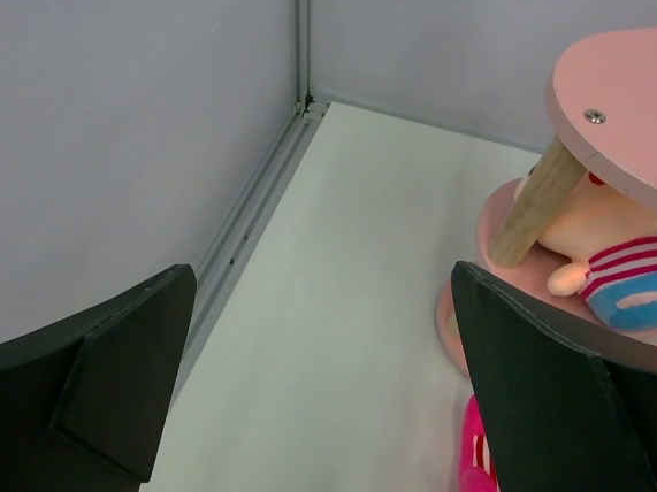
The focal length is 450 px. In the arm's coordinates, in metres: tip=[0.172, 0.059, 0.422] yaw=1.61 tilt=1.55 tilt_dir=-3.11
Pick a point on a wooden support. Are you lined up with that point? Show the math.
Wooden support: pixel (557, 175)
Spot straight below the gripper: (312, 479)
Offset right in the picture ≈ 0.170 m
Offset up in the picture ≈ 0.143 m
Picture right, in the arm's axes = (cos(yaw), sin(yaw)) = (cos(1.61), sin(1.61)) = (-0.039, 0.999)
Picture up, in the arm's axes = (-sin(yaw), cos(yaw)) = (-0.999, -0.039)
Move = offset right × picture right + offset up × picture up = 0.170 × (-0.039, 0.999) + 0.143 × (-0.999, -0.039) = (-0.149, 0.164) m
Target = tip + move = (0.172, 0.059) + (-0.149, 0.164) = (0.023, 0.223) m
Length of the move = √((-0.149)² + 0.164²) = 0.222 m
Lined up (within 0.02 m)? 0.222 ≥ 0.02, so no
